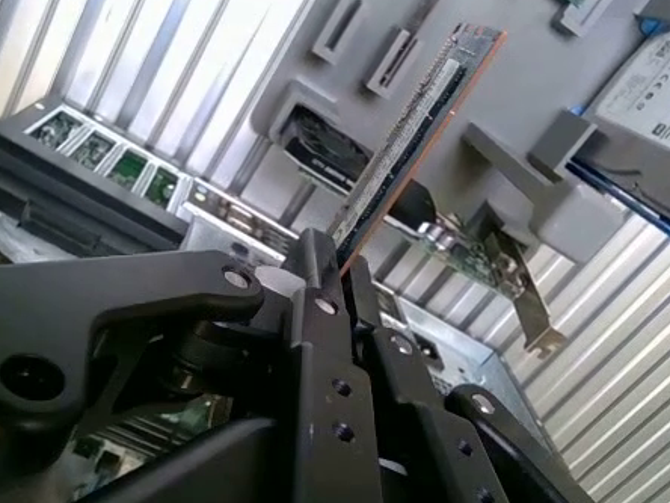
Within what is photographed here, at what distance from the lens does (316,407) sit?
0.083 metres

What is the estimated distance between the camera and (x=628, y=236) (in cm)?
42.5

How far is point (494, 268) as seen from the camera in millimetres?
353

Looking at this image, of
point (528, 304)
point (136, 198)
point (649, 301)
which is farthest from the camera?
point (649, 301)

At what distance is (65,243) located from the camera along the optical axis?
0.226m

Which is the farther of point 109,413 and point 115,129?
point 115,129

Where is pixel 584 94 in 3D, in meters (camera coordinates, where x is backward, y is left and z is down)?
(-0.373, -0.150, -0.094)

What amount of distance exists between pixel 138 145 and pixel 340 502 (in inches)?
12.80

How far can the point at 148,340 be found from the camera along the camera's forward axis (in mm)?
92

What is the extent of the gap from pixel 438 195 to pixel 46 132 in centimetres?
23.3

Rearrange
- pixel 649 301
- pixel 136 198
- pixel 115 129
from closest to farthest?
pixel 136 198 → pixel 115 129 → pixel 649 301

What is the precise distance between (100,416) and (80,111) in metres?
0.298

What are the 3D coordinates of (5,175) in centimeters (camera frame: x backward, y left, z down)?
(-22.4, 12.7, -2.9)

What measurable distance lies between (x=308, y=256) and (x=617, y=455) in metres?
0.481

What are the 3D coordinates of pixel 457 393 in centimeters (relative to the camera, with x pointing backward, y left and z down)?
(-11.5, -2.4, 2.7)

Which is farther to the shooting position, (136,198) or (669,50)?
(669,50)

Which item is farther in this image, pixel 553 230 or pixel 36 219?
pixel 553 230

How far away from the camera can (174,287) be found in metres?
0.094

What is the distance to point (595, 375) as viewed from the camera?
474 millimetres

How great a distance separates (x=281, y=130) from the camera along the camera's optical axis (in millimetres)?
324

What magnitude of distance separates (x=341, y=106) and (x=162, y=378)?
0.940ft

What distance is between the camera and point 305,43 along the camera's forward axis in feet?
1.133

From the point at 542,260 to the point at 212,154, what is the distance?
0.238m
